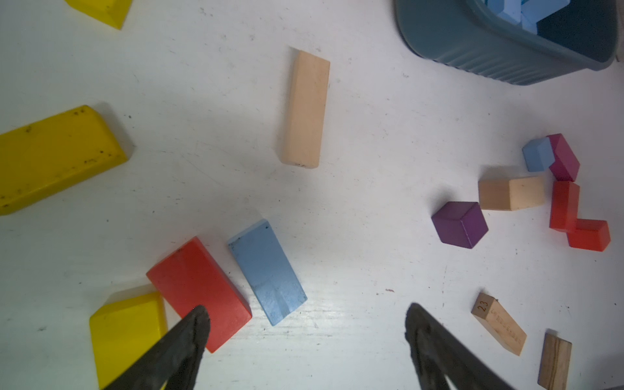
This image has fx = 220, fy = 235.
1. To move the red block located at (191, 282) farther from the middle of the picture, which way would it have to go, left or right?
left
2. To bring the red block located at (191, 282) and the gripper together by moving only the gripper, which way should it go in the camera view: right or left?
left
